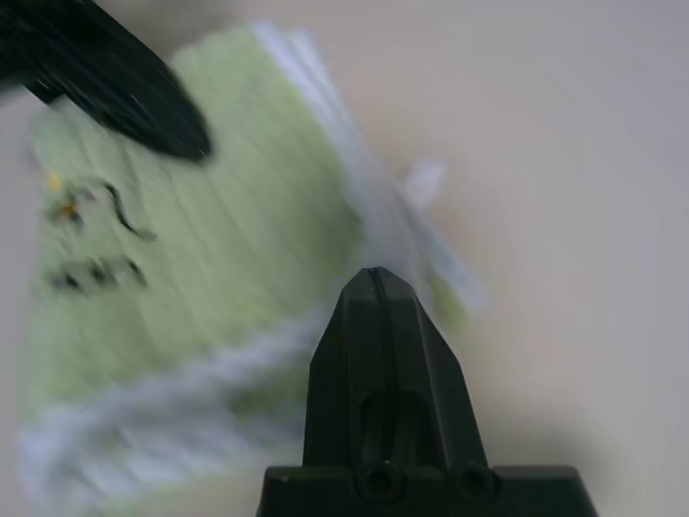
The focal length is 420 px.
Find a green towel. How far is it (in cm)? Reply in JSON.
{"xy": [178, 322], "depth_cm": 13.9}
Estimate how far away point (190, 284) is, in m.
0.14
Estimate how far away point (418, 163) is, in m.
0.17
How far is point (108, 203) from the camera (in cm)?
16.0
